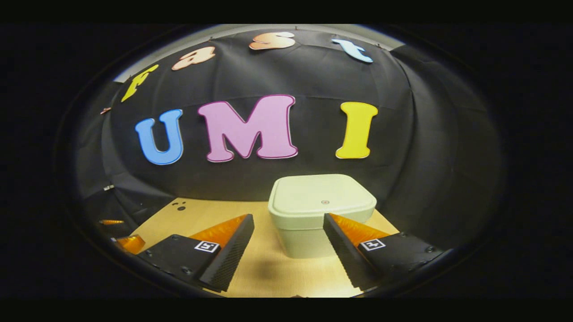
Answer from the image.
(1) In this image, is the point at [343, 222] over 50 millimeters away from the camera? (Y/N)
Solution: Y
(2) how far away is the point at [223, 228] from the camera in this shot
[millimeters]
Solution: It's 104 millimeters away.
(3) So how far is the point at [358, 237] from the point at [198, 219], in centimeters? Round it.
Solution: Roughly 71 centimeters.
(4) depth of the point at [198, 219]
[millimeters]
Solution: Estimated at 533 millimeters.
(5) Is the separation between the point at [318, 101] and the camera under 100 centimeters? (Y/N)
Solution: Y
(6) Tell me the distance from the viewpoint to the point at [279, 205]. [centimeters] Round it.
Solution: I'd estimate 25 centimeters.
